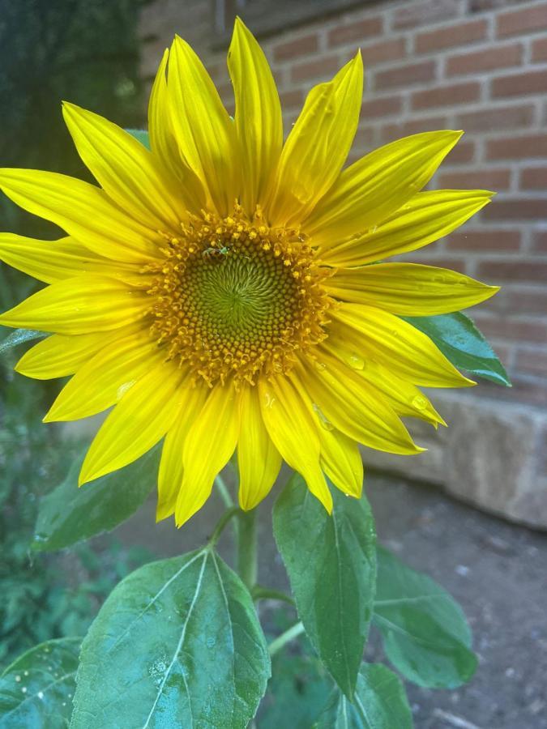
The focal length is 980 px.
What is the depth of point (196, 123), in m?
1.045
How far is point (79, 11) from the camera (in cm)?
281.1
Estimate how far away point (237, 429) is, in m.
1.143
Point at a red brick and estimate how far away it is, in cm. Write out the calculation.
Position in the image: (485, 60)
Endpoints: (446, 68), (521, 53)
Span in the image = √((521 - 446)² + (68 - 53)²) = 76 px
Real span ≈ 18.0 cm
Distance = focal length · real span / span in the image = 980 · 18.0 / 76 = 232.1 cm
